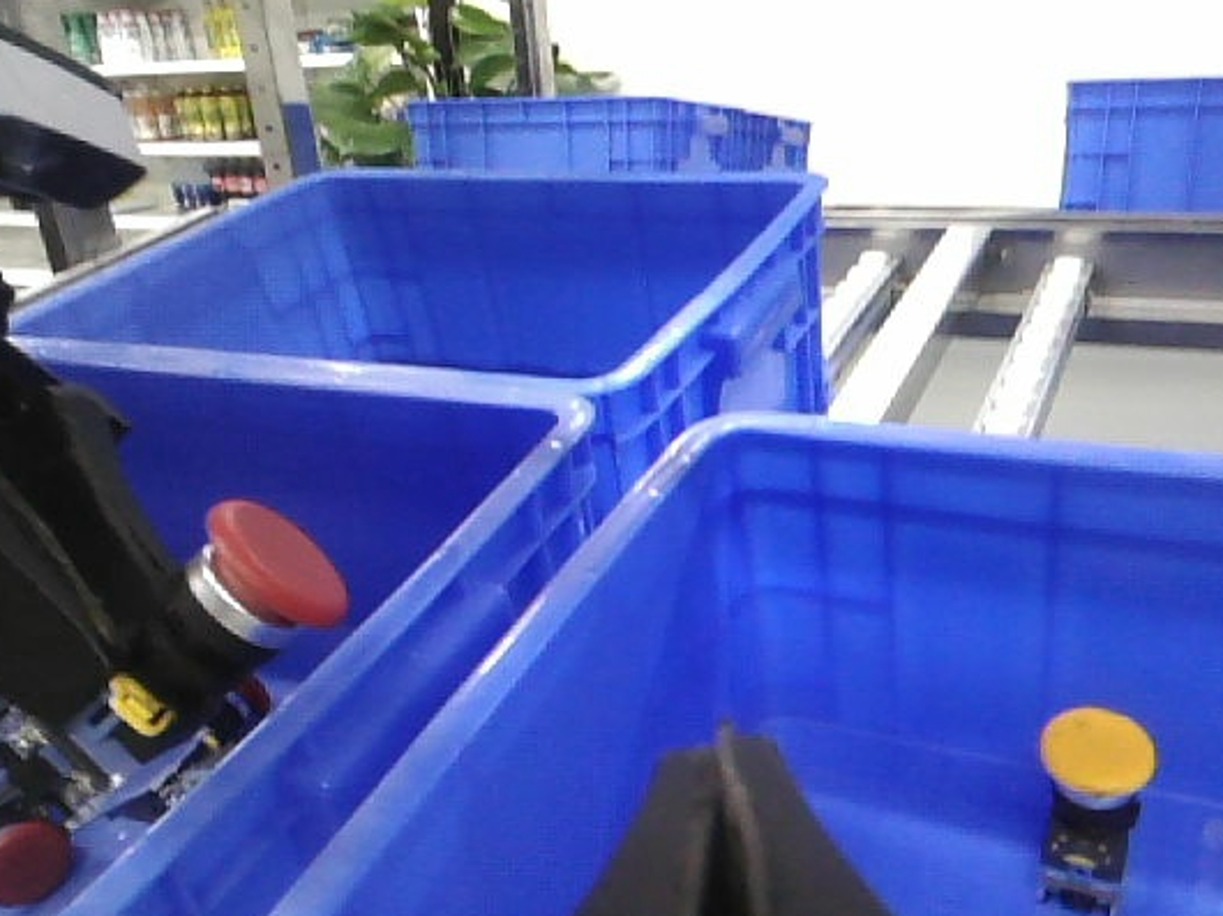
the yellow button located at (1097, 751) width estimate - 0.04 m
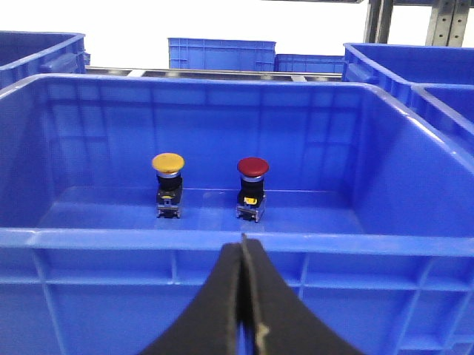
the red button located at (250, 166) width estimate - 0.04 m
